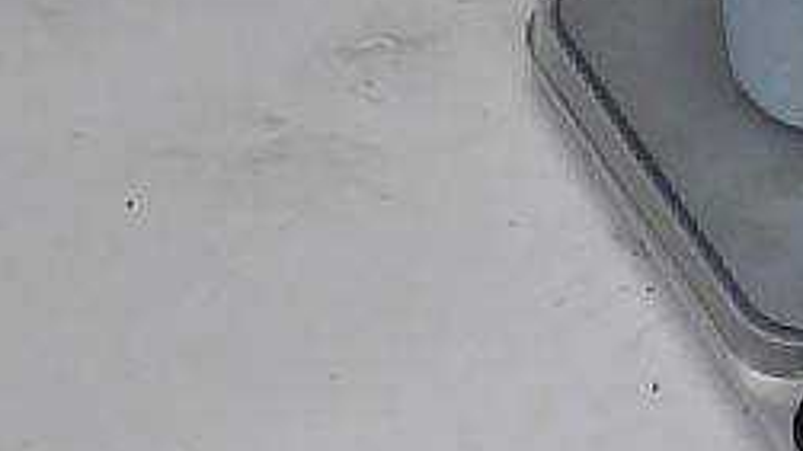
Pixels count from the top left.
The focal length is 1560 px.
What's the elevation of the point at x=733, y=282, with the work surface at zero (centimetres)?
Its height is 3.7 cm.

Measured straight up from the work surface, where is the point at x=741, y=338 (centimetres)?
It's 3.2 cm up.

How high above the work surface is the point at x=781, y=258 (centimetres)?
It's 3.7 cm up.

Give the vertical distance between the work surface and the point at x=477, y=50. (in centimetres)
Its height is 0.0 cm.

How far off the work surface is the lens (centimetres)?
It's 36.4 cm up.

